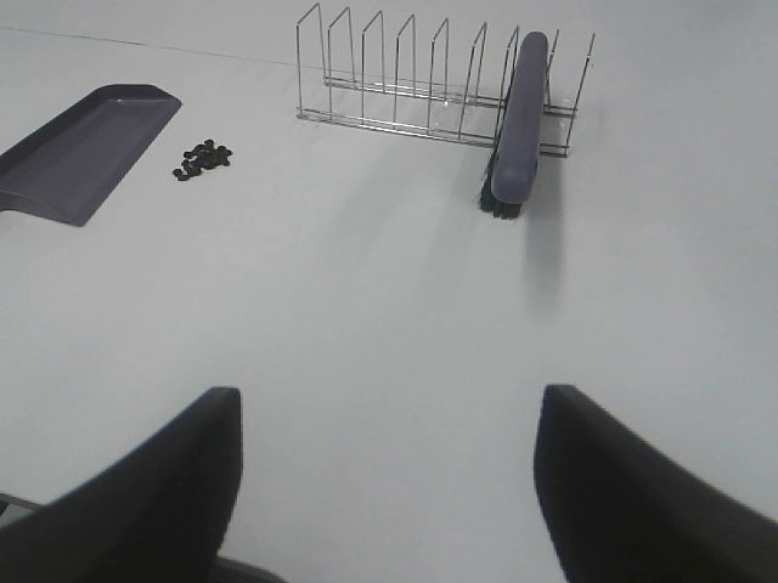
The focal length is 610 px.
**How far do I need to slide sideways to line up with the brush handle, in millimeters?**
Right by 98mm.

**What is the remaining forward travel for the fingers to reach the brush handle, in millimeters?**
331mm.

